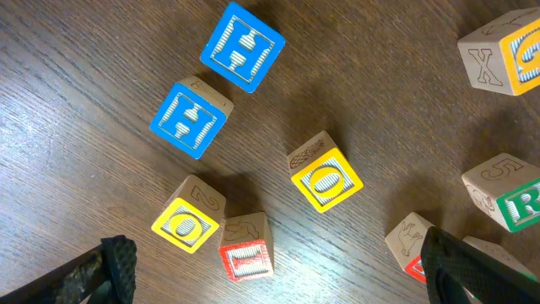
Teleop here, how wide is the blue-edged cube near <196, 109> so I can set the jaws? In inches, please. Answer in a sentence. The width across the blue-edged cube near <196, 109> works out to 1.2 in.
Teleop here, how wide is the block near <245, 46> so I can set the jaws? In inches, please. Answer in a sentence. The width across the block near <245, 46> works out to 1.2 in.
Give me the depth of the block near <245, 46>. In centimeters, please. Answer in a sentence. Seen from the camera, the block near <245, 46> lies at a depth of 12.5 cm.
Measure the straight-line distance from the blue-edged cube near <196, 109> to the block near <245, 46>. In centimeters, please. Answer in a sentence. The actual distance between the blue-edged cube near <196, 109> and the block near <245, 46> is close to 3.9 cm.
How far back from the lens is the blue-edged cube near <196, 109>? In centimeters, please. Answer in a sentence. In camera coordinates, the blue-edged cube near <196, 109> has a depth of 13.6 cm.
